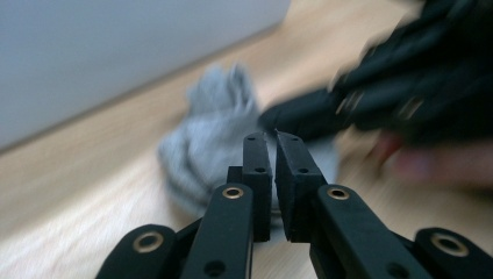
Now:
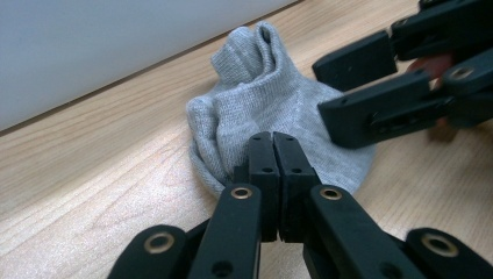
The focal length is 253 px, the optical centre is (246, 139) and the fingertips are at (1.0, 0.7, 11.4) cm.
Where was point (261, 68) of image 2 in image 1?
[232, 105]
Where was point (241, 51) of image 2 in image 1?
[214, 91]
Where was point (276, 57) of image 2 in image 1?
[246, 97]
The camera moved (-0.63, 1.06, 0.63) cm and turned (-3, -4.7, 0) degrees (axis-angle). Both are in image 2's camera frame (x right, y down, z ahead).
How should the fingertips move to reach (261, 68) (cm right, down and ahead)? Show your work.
Match in image 1: (232, 105)
Lens distortion: small
Without the rotation = (232, 105) rotated by (3, 4.7, 0) degrees = (253, 91)
Parallax in y = 91 - 68 = 23 px
Pixels from centre = 91 - 139 = -48 px
Depth = (focal length * move down - pixels from centre * move ahead) / parallax = (253 * 1.06 - (-48) * 0.63) / 23 = (268.18 - (-30.24)) / 23 = 298.42 / 23 = 13.0 cm
Right of the camera = (x - centre x) * depth / focal length = (261 - 246) * 13.0 / 253 = 0.8 cm
Down from the camera = (y - centre y) * depth / focal length = (68 - 139) * 13.0 / 253 = -3.6 cm
Offset = (right, down, depth) - fingertips = (0.8, -3.6, 13.0) - (1.0, 0.7, 11.4) = (-0.2, -4.3, 1.6) cm
Would the fingertips close on that exact spot? no
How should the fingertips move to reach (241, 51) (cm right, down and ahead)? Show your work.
Match in image 1: (214, 91)
Lens distortion: small
Without the rotation = (214, 91) rotated by (3, 4.7, 0) degrees = (235, 78)
Parallax in y = 78 - 51 = 27 px
Pixels from centre = 78 - 139 = -61 px
Depth = (focal length * move down - pixels from centre * move ahead) / parallax = (253 * 1.06 - (-61) * 0.63) / 27 = (268.18 - (-38.43)) / 27 = 306.61 / 27 = 11.4 cm
Right of the camera = (x - centre x) * depth / focal length = (241 - 246) * 11.4 / 253 = -0.2 cm
Down from the camera = (y - centre y) * depth / focal length = (51 - 139) * 11.4 / 253 = -4.0 cm
Offset = (right, down, depth) - fingertips = (-0.2, -4.0, 11.4) - (1.0, 0.7, 11.4) = (-1.2, -4.7, 0.0) cm
Would the fingertips close on that exact spot? no
